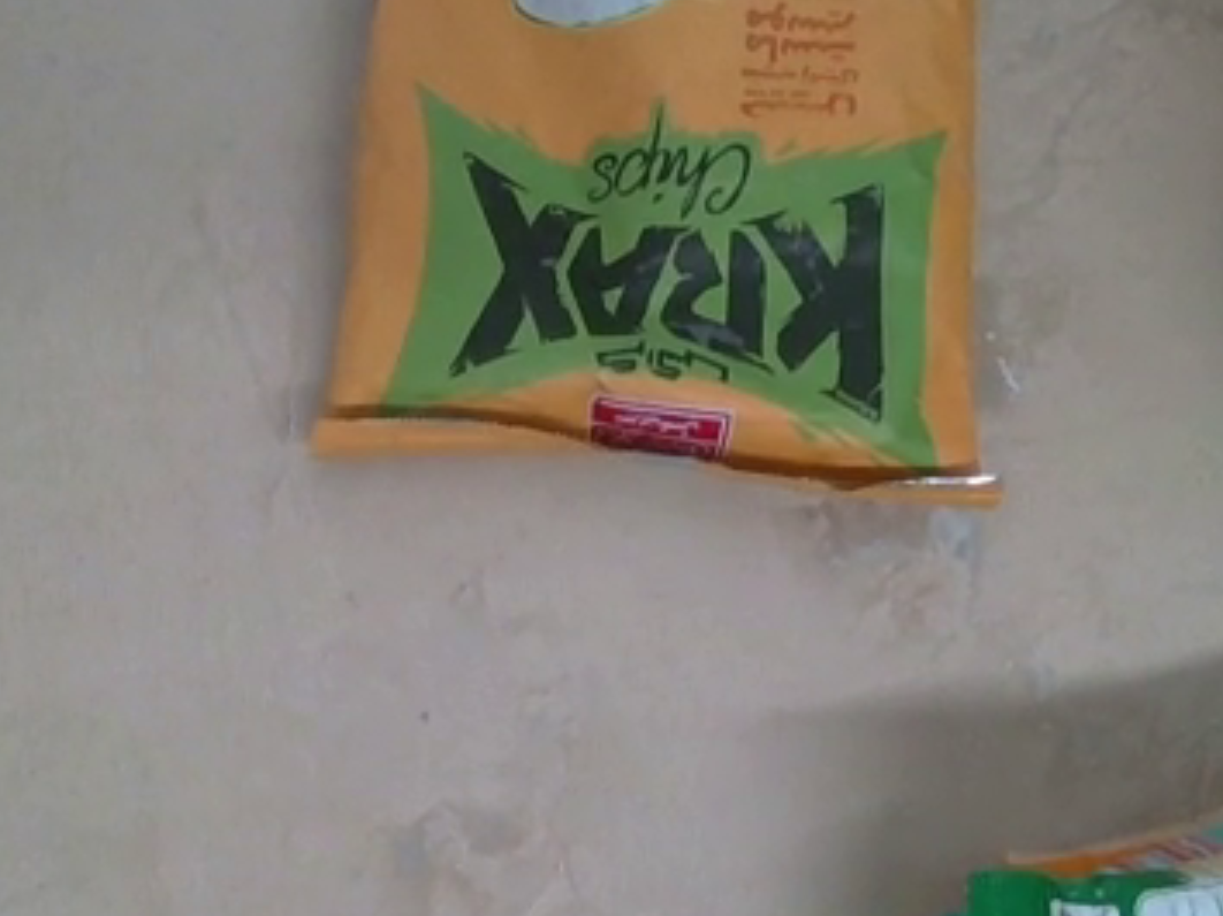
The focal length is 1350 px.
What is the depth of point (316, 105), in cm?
33.6
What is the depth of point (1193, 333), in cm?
36.2
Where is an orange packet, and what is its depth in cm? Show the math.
Location: (661, 219)
Edges: (366, 111), (968, 161)
Apparent span = √((968 − 366)² + (161 − 111)²) = 604 px
Actual span ≈ 14.3 cm
Depth = focal length × actual span ÷ apparent span = 1350 × 14.3 ÷ 604 = 32.0 cm
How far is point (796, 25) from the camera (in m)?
0.310
